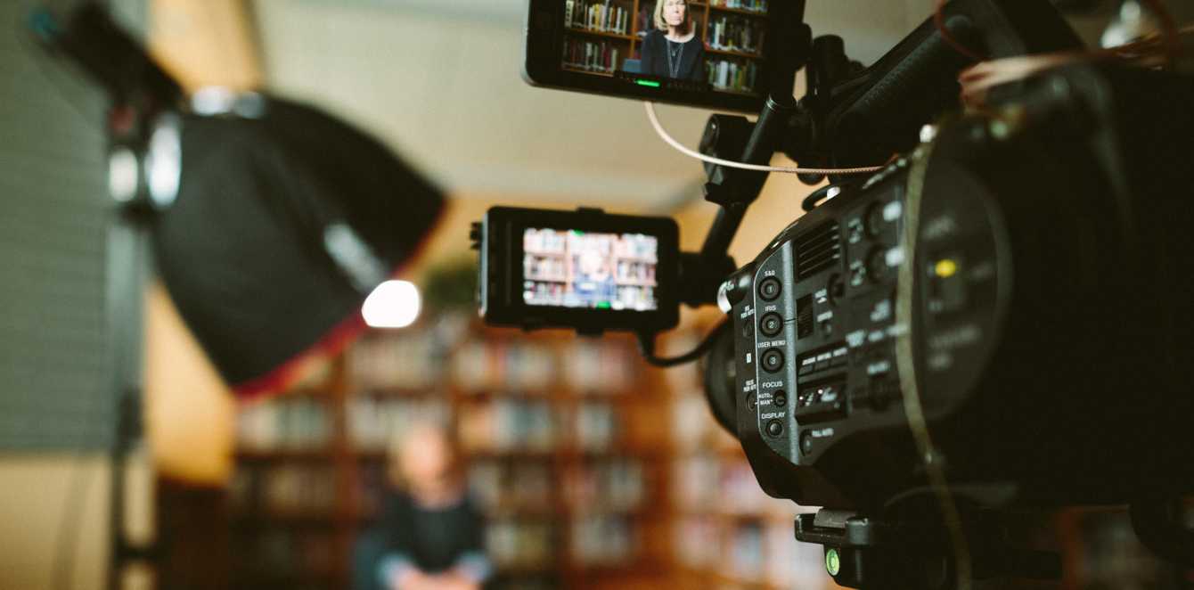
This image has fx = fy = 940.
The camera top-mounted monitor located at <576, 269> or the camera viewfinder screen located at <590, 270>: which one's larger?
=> my pick is the camera top-mounted monitor
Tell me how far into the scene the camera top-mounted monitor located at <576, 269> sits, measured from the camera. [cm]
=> Roughly 52.3 cm from the viewpoint.
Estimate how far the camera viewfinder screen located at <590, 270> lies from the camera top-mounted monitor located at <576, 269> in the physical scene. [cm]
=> Approximately 0.8 cm.
